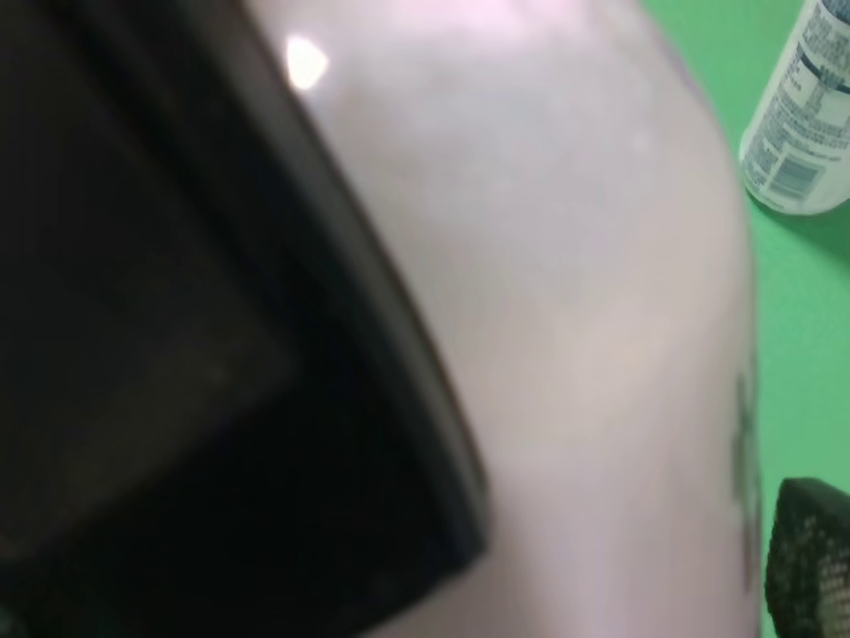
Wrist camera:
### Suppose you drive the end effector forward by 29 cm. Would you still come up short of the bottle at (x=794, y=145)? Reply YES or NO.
NO

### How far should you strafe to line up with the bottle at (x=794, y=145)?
12.9 cm right

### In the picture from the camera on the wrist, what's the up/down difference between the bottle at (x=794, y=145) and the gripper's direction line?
2.3 cm up

